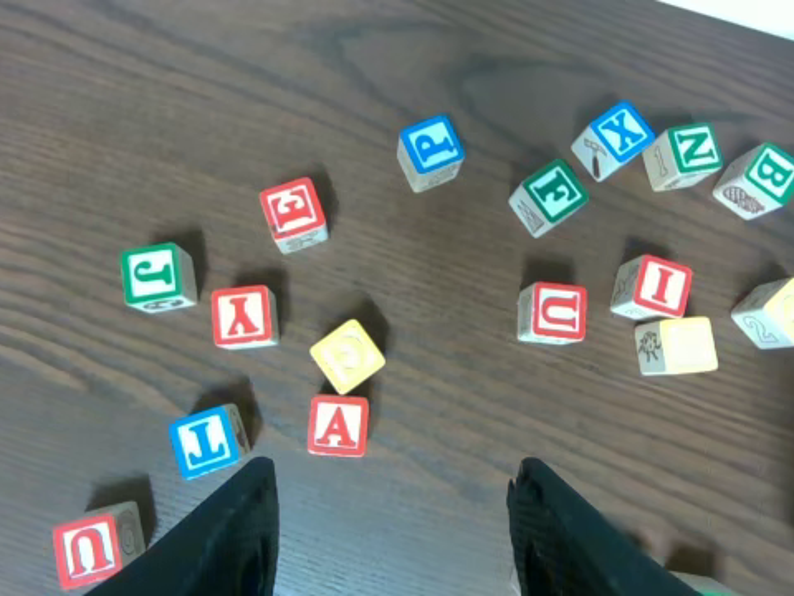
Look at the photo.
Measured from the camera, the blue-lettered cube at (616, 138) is 314 millimeters away.
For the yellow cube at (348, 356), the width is 30 millimeters.
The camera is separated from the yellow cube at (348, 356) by 285 millimeters.
